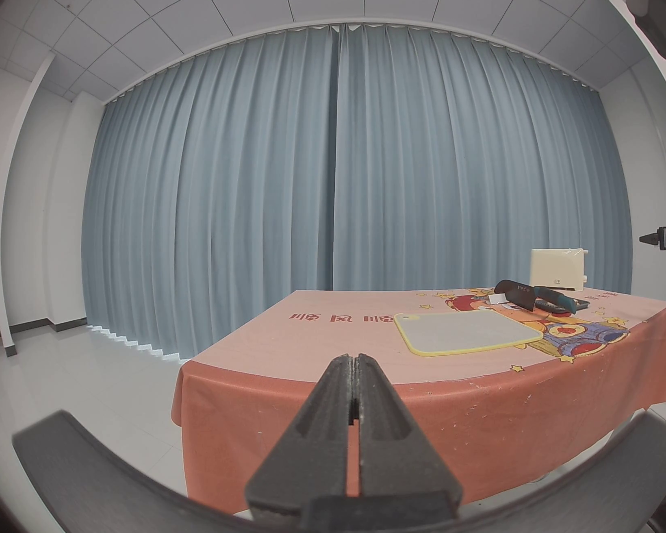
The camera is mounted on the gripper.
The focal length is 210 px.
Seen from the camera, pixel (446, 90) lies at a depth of 1113 mm.
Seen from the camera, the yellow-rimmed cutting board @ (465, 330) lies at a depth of 348 mm.
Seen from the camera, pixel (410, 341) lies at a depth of 328 mm.
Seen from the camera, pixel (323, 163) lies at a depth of 1229 mm.
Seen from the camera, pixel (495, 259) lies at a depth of 1200 mm.
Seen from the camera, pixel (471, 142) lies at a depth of 1125 mm.
